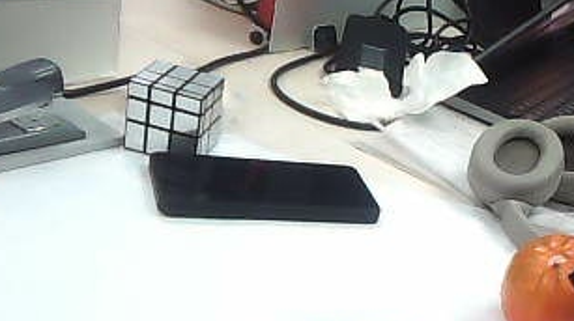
- If one person said the black phone is left of the gridded cube at (x=172, y=107) and another said the gridded cube at (x=172, y=107) is left of the black phone, which claim would be wrong, the first claim or the second claim?
- The first claim.
- Drawing a vertical line through the black phone, how many of the gridded cube at (x=172, y=107) and the black phone lie strictly to its left in the picture: none or one?
- One.
- Scanning this photo from bottom to top, which of the gridded cube at (x=172, y=107) or the black phone do you reach last?
- The gridded cube.
